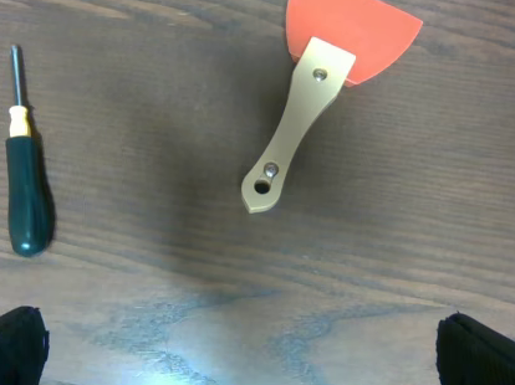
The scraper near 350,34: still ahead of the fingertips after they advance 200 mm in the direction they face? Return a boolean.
True
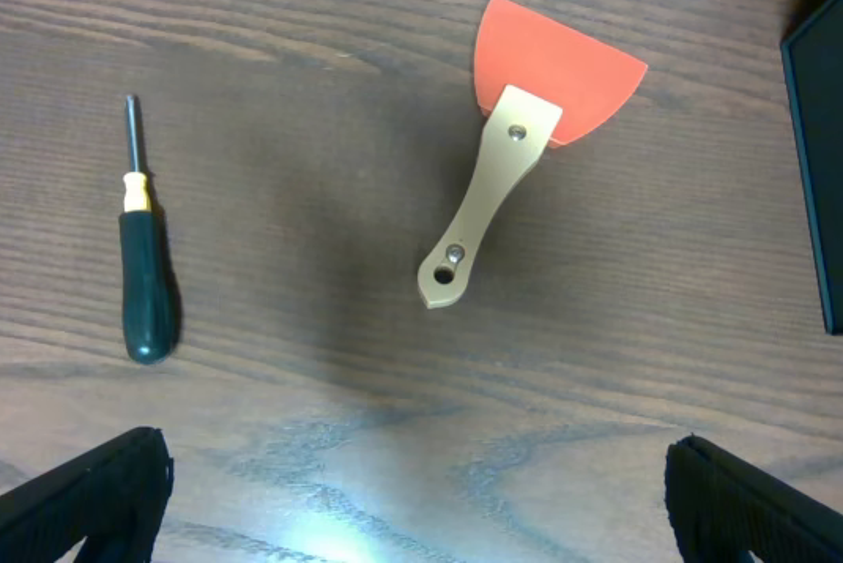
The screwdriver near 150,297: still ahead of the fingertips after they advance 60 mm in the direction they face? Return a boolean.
True
